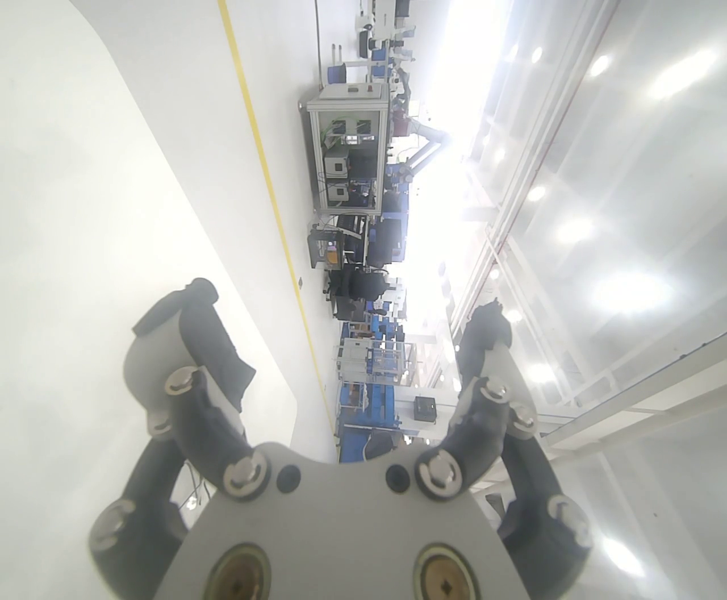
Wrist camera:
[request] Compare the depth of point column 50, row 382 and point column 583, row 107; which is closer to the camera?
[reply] point column 50, row 382
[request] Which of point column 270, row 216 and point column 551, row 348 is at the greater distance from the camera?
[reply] point column 551, row 348
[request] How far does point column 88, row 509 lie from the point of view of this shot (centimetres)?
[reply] 27.3 cm
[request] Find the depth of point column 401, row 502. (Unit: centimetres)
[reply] 6.0 cm
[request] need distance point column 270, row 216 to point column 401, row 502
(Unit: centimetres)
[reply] 222.7 cm
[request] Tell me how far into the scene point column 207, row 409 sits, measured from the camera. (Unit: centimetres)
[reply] 7.6 cm
